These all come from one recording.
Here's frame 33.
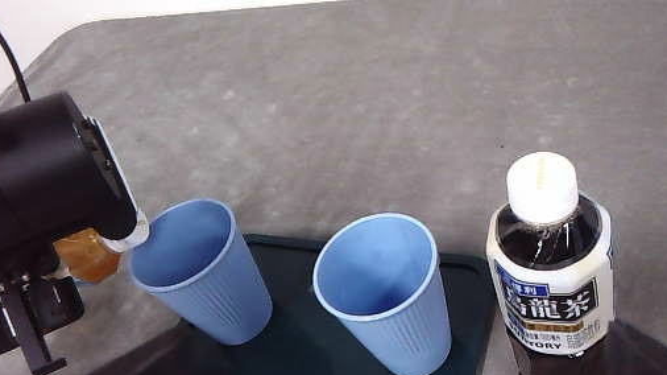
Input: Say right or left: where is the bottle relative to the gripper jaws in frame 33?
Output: Right.
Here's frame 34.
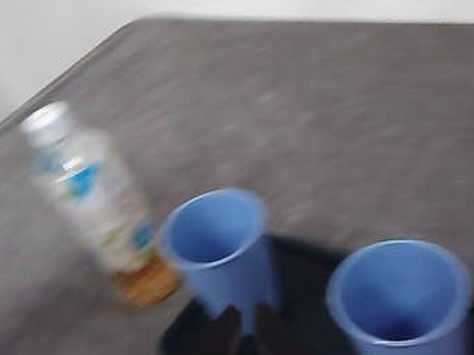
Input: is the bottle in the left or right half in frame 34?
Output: Left.
